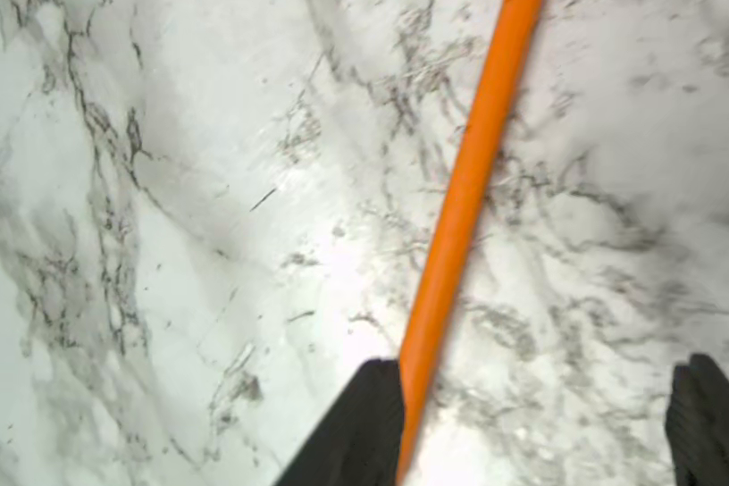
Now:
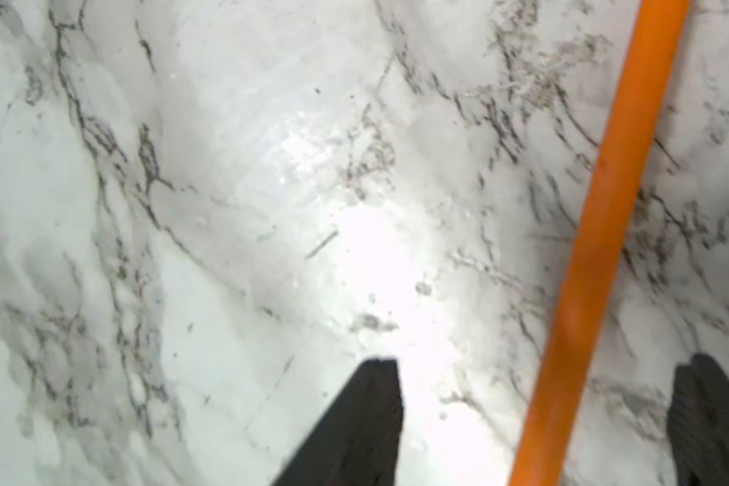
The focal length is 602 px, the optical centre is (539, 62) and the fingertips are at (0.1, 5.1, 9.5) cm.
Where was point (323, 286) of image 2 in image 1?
[263, 232]
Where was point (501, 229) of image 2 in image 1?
[399, 184]
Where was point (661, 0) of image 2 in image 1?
[514, 9]
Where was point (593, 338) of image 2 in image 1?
[462, 267]
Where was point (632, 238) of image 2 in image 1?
[495, 190]
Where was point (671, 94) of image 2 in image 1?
[526, 80]
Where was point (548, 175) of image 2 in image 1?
[434, 143]
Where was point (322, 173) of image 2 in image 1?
[266, 144]
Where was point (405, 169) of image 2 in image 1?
[328, 139]
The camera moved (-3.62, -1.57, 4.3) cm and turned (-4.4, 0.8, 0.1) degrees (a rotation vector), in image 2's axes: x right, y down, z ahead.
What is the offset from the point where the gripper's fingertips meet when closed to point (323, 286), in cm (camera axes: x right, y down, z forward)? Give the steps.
Match in image 1: (263, 232)
Lens distortion: small
With the camera's turn undone = (263, 232) rotated by (4.4, -0.8, -0.1) degrees = (258, 184)
Disparity in y = 184 - 286 = -102 px
Pixels from centre = 184 - 62 = 122 px
Depth = (focal length * move down - pixels from centre * move ahead) / disparity = (602 * (-1.57) - 122 * 4.3) / (-102) = (-945.14 - 524.6) / (-102) = -1469.74 / (-102) = 14.4 cm
Right of the camera: about -5.2 cm
Down from the camera: about 5.0 cm
From the fingertips = (right, down, depth) - fingertips = (-5.2, 5.0, 14.4) - (0.1, 5.1, 9.5) = (-5.3, -0.1, 4.9) cm
Would closing now pinch that exact spot? no
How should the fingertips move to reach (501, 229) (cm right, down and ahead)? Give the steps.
Match in image 1: (399, 184)
Lens distortion: small
With the camera's turn undone = (399, 184) rotated by (4.4, -0.8, -0.1) degrees = (392, 137)
Disparity in x = 392 - 501 = -109 px
Pixels from centre = 392 - 539 = -147 px
Depth = (focal length * move right - pixels from centre * move ahead) / disparity = (602 * (-3.62) - (-147) * 4.3) / (-109) = (-2179.24 - (-632.1)) / (-109) = -1547.14 / (-109) = 14.2 cm
Right of the camera: about -0.9 cm
Down from the camera: about 3.7 cm
From the fingertips = (right, down, depth) - fingertips = (-0.9, 3.7, 14.2) - (0.1, 5.1, 9.5) = (-1.0, -1.4, 4.7) cm
Would closing now pinch that exact spot? no
